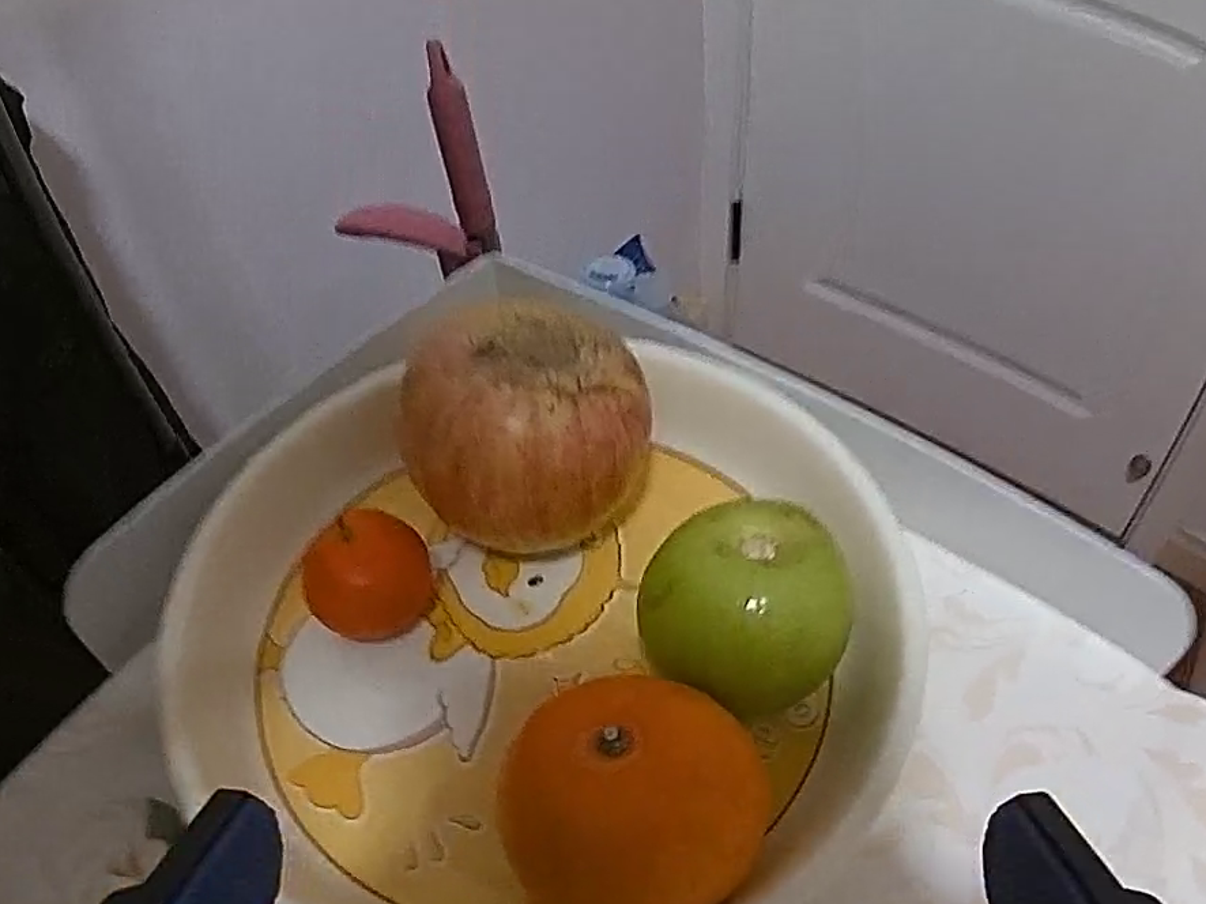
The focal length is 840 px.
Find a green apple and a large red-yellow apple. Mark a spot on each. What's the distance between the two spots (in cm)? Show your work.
Green apple: pixel (746, 606), depth ≈ 18.3 cm
Large red-yellow apple: pixel (526, 433), depth ≈ 19.8 cm
Gap across the image ≈ 6.5 cm
Depth gap = 19.8 − 18.3 = 1.5 cm
Total distance = √(gap across the image² + depth gap²) = √(6.5² + 1.5²) = 6.7 cm
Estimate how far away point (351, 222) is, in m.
0.469
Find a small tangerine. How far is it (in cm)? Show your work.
Pixel: (364, 575)
Opposite edges: (322, 530), (416, 625)
Size in pixels = √((416 − 322)² + (625 − 530)²) = 134 px
Actual size ≈ 3.6 cm
Distance = focal length × actual size / size in pixels = 840 × 3.6 / 134 = 22.6 cm
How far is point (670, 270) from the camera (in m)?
1.275
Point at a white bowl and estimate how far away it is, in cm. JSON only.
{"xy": [877, 711], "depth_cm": 19.0}
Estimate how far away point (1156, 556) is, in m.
1.125
